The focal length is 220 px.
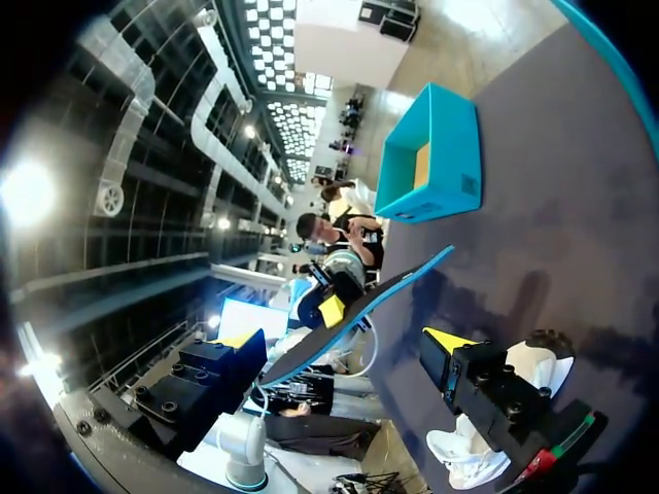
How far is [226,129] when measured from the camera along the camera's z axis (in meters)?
5.347

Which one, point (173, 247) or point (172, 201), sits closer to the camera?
point (172, 201)

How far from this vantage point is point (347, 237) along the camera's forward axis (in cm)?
156.3

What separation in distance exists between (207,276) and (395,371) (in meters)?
7.241

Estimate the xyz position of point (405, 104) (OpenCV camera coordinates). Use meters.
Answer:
(1.102, -2.688, 3.136)

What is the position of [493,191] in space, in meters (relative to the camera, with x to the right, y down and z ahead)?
(0.301, -0.123, 0.349)

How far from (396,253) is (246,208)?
26.041 ft

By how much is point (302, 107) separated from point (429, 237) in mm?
7895

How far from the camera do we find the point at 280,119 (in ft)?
22.035

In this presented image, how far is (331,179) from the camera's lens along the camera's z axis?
7385 mm

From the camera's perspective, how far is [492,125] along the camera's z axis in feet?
1.107

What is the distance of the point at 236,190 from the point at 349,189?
21.243ft

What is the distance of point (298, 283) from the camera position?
129.80 inches

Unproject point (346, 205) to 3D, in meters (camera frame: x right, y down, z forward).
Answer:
(0.024, -0.502, 2.241)

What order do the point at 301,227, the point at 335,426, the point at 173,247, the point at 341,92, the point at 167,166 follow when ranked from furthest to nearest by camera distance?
the point at 341,92 > the point at 173,247 > the point at 167,166 > the point at 335,426 > the point at 301,227

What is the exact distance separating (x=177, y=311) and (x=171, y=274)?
116.6 centimetres

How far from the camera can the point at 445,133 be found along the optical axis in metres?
0.371

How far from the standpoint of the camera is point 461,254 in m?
0.437

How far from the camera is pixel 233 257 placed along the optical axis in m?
7.176

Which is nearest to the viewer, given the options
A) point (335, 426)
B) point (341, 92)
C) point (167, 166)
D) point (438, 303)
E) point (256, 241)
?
point (438, 303)

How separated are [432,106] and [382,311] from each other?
746mm

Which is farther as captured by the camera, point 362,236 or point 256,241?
point 256,241

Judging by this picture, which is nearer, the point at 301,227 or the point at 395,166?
the point at 395,166
